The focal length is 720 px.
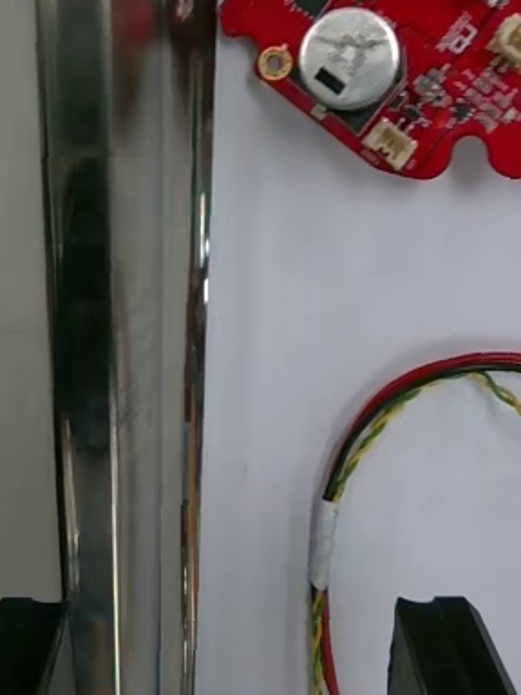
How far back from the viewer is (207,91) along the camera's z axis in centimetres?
13.6

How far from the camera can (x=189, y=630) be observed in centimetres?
18.4

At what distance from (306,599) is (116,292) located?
3.87 inches

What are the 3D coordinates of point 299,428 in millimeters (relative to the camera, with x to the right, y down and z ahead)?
(9, 18, 163)

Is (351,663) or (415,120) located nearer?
(415,120)

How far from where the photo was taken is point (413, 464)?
0.17 m

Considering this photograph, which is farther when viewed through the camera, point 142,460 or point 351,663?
point 351,663

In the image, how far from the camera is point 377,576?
0.18 m

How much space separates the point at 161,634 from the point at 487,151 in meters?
0.13

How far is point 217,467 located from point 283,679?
62 mm

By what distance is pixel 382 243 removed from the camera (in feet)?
0.48

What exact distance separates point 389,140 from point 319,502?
8.5cm

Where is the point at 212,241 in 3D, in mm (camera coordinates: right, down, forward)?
(-10, -22, 148)

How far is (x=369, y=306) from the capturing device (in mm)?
152

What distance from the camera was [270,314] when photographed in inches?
6.03

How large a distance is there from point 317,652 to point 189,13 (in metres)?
0.15

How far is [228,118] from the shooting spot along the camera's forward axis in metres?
0.14

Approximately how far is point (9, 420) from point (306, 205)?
0.09 meters

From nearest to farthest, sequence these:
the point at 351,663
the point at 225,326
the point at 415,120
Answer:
the point at 415,120 → the point at 225,326 → the point at 351,663

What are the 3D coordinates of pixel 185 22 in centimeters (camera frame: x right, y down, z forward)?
(-1.4, -5.9, 12.5)

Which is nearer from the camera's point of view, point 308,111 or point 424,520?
point 308,111

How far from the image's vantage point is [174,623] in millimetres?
178

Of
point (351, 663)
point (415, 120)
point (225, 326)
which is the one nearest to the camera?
point (415, 120)
